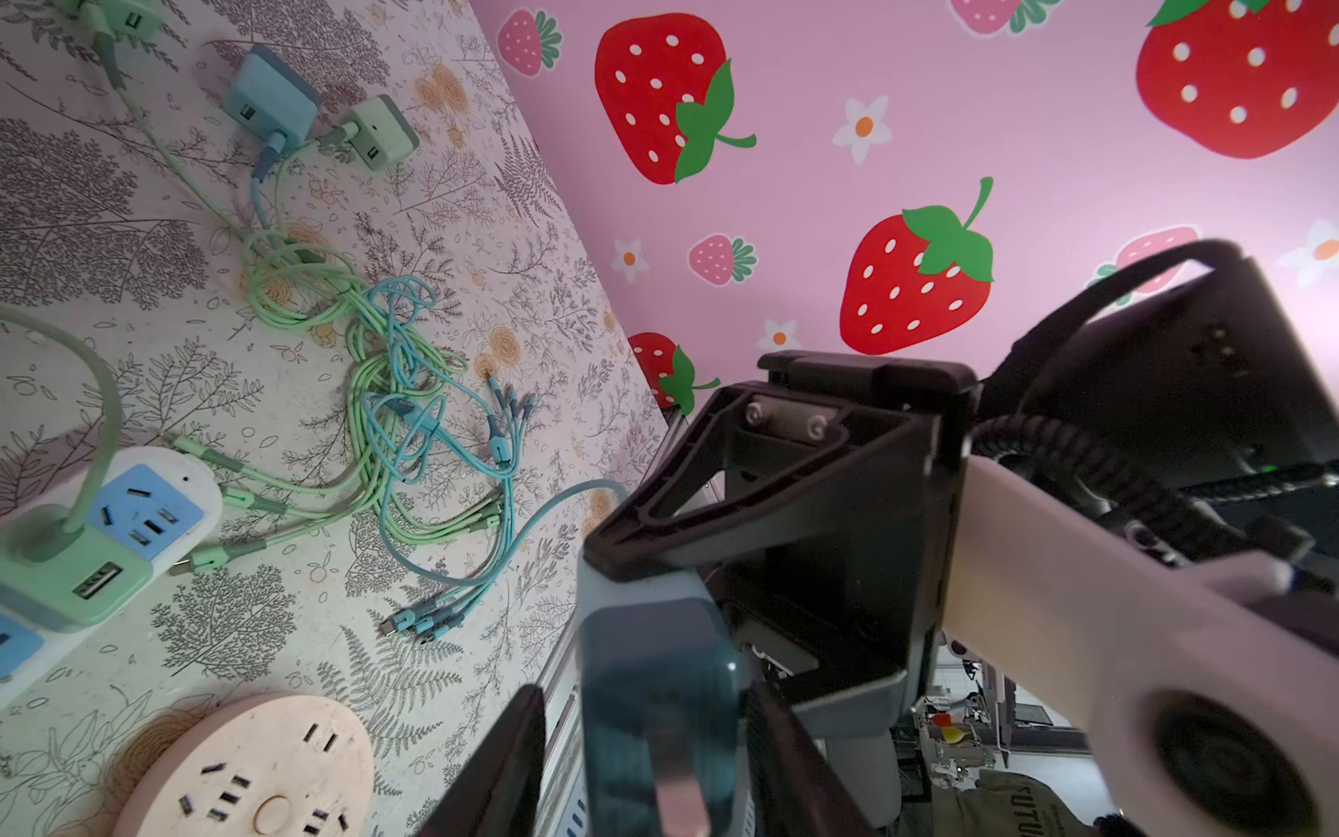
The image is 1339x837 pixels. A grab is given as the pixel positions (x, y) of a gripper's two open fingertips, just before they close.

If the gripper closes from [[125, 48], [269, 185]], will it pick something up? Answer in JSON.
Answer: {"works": false, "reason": "off_balance"}

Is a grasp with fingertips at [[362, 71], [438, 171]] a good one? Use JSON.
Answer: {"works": false, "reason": "misses"}

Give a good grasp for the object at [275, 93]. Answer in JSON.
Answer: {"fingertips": [[231, 45], [329, 167]]}

